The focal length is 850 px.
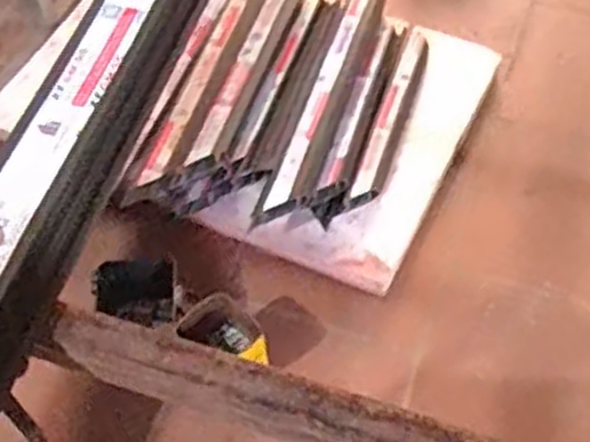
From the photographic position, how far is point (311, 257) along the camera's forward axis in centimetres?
163.8

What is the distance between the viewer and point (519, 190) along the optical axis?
1.722 m

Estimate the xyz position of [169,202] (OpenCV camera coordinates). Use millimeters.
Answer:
(-236, -34, 1626)

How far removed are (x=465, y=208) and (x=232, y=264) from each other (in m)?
0.484

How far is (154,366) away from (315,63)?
3.814 ft

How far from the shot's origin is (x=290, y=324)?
1.603m

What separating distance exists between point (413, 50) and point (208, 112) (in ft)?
1.584

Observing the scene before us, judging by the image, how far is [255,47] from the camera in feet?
5.628

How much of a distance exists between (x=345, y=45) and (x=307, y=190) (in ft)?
1.145

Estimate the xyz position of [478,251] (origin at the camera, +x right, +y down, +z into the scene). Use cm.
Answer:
(35.9, 6.0, 165.3)

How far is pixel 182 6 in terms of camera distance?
2.734 feet

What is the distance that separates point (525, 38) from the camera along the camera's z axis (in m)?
1.961

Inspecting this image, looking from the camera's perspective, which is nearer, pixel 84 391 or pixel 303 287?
pixel 84 391

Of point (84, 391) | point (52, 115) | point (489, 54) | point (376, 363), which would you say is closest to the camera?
point (52, 115)

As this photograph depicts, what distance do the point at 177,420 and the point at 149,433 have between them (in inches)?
2.00

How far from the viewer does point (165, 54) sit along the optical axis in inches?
32.05

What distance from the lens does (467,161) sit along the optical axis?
69.47 inches

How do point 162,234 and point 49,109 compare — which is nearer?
point 49,109

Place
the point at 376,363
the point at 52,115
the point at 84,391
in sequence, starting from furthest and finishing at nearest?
the point at 376,363 → the point at 84,391 → the point at 52,115

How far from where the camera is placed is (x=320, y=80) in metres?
1.676

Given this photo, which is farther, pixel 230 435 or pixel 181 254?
pixel 181 254

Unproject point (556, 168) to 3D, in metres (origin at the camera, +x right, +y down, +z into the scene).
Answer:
(0.537, -0.108, 1.731)

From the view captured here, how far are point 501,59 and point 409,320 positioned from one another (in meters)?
0.683
